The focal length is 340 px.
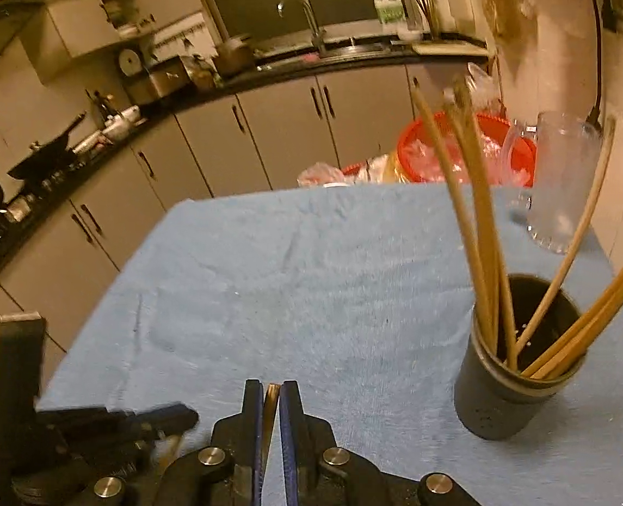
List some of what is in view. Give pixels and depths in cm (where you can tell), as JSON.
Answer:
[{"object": "glass mug", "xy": [561, 182]}, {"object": "dark holder", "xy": [517, 389], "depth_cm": 14.6}]

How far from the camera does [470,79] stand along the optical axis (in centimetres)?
90.0

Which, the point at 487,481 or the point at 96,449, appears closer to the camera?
the point at 96,449

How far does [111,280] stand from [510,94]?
61.28 inches

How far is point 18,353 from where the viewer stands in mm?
101

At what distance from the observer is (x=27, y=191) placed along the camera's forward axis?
97.8 centimetres

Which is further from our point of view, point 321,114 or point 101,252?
point 321,114

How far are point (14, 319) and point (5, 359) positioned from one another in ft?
0.06

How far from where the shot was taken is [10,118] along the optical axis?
99.9 cm

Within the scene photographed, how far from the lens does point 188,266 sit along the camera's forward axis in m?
0.44

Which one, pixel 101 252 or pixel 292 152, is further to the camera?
pixel 292 152

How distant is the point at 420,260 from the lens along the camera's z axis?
35.7 cm

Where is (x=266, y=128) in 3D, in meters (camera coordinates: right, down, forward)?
(-0.188, -0.572, 1.436)

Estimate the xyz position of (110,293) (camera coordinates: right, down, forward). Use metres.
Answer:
(-0.300, 0.054, 0.434)

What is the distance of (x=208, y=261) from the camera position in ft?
1.44

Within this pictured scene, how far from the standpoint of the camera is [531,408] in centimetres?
15.7

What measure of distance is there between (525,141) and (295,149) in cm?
104.9

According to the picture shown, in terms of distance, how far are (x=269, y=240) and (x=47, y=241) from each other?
86.6 cm
